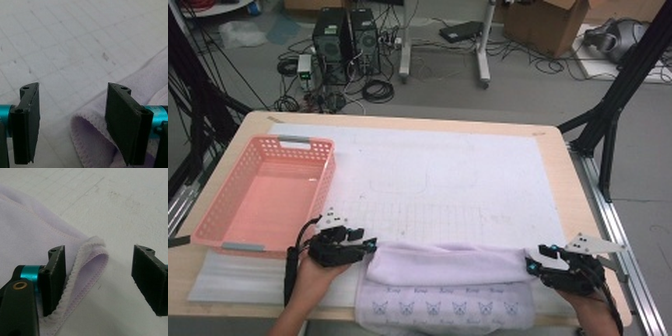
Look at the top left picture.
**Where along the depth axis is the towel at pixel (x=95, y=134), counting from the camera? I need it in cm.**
The towel at pixel (x=95, y=134) has a depth from the camera of 10.0 centimeters.

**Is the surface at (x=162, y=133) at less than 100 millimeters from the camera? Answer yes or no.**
Yes.

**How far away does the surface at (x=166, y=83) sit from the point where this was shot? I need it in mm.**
From the lens, the surface at (x=166, y=83) is about 154 millimeters away.

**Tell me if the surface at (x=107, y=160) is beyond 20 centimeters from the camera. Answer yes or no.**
No.

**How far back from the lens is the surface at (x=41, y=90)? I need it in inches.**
The distance between the lens and the surface at (x=41, y=90) is 5.0 inches.

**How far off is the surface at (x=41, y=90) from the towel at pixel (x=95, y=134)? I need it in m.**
The towel at pixel (x=95, y=134) and the surface at (x=41, y=90) sit about 0.051 meters from each other.

